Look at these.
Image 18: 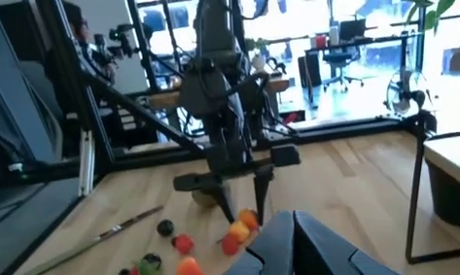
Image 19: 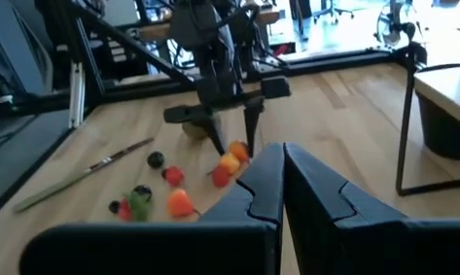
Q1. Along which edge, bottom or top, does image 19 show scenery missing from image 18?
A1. bottom

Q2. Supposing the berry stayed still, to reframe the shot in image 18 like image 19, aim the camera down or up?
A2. down

